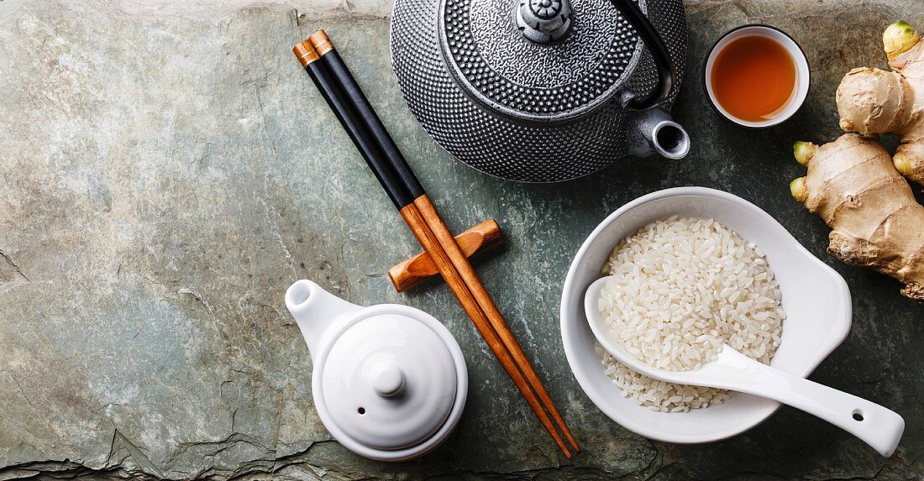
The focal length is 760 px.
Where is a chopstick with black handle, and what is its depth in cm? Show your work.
Position in the image: (434, 222)
Edges: (316, 34), (579, 447)
Apparent size = sqrt((579 - 316)^2 + (447 - 34)^2) = 490 px
Actual size ≈ 23.1 cm
Depth = focal length * actual size / apparent size = 760 * 23.1 / 490 = 35.8 cm
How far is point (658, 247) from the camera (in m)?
0.338
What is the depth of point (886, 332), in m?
0.364
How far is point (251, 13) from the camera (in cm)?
38.3
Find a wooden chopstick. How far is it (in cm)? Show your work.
Position in the image: (426, 227)
Edges: (307, 42), (570, 455)
Apparent size = sqrt((570 - 307)^2 + (455 - 42)^2) = 490 px
Actual size ≈ 23.0 cm
Depth = focal length * actual size / apparent size = 760 * 23.0 / 490 = 35.7 cm
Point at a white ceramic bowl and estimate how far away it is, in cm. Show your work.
Position in the image: (800, 301)
Edges: (564, 337), (847, 287)
Apparent size = sqrt((847 - 564)^2 + (337 - 287)^2) = 287 px
Actual size ≈ 12.5 cm
Depth = focal length * actual size / apparent size = 760 * 12.5 / 287 = 33.1 cm
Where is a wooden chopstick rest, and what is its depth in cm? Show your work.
Position in the image: (430, 269)
Edges: (391, 283), (500, 228)
Apparent size = sqrt((500 - 391)^2 + (283 - 228)^2) = 122 px
Actual size ≈ 5.7 cm
Depth = focal length * actual size / apparent size = 760 * 5.7 / 122 = 35.5 cm
